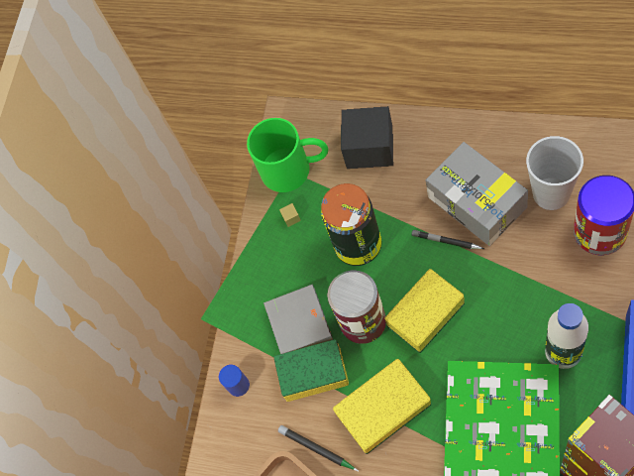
Q: Out of the bottle located at (566,336) and the mug located at (275,147), which is closer in? Reply in plain English.
A: Comparing how far the bottle located at (566,336) and the mug located at (275,147) are from the camera, the nearer is the bottle.
Q: Could you estimate how far the pen located at (445,240) is from the camera? Reply in plain English.
A: The depth of the pen located at (445,240) is 1.47 meters.
Q: Guess how far the sponge located at (311,370) is from the lens. Reply in plain English.
A: Seen from the camera, the sponge located at (311,370) lies at a depth of 1.40 meters.
